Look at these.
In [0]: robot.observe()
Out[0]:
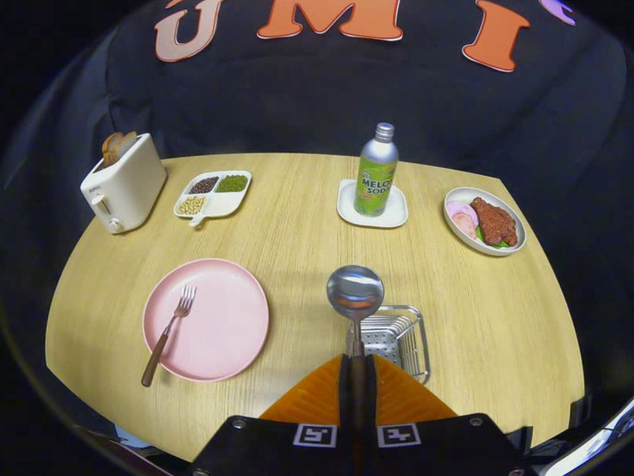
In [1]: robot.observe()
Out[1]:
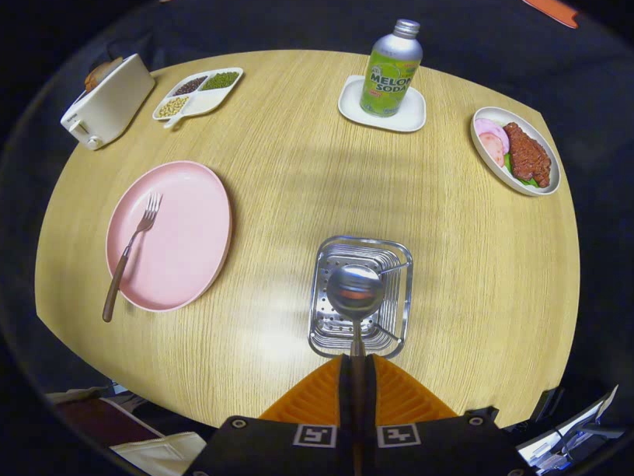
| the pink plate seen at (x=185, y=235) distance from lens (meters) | 0.293 |
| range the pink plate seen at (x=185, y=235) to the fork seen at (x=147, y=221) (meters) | 0.074 |
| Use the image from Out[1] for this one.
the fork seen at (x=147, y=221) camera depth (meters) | 0.296 |
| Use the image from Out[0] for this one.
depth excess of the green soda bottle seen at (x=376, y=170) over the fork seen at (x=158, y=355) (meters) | 0.122 |
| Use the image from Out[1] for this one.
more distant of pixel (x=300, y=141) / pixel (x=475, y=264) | pixel (x=300, y=141) |
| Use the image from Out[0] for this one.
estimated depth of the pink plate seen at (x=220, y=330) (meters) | 0.317 |
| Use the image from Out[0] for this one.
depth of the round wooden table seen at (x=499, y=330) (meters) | 0.292 |
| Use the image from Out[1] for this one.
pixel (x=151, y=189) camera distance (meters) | 0.303 |
